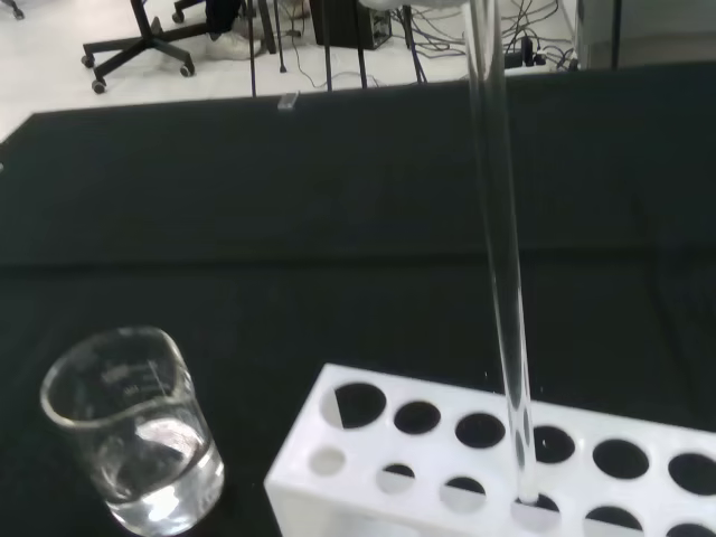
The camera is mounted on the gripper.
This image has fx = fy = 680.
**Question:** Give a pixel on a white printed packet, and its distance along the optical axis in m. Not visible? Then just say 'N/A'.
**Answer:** N/A

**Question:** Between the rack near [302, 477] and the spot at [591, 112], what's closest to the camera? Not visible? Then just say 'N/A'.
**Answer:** The rack near [302, 477]

